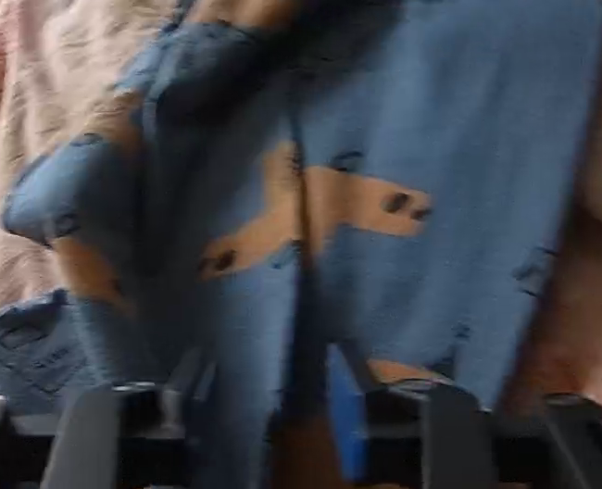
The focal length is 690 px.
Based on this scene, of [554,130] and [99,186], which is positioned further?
[99,186]

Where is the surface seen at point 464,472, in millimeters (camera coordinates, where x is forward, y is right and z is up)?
(79, 20, -28)

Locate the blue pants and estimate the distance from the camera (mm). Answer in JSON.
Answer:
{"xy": [356, 123], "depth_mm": 219}

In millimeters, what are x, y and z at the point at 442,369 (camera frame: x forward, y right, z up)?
(161, 34, -30)

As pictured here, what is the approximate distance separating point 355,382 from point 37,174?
0.16 meters

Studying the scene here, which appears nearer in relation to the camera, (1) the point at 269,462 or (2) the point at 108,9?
(1) the point at 269,462

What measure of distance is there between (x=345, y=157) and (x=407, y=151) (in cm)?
2.2

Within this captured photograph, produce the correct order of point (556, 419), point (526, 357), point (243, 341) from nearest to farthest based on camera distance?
1. point (556, 419)
2. point (526, 357)
3. point (243, 341)

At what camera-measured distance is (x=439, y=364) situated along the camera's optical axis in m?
0.16

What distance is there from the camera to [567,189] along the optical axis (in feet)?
0.53

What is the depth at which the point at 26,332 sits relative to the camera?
0.733 feet

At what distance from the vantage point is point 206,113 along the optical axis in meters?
0.25

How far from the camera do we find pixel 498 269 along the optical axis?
165 mm

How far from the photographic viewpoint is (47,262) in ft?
0.95

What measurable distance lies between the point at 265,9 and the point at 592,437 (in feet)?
0.68

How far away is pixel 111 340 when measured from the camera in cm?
18.1

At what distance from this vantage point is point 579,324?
0.15 metres
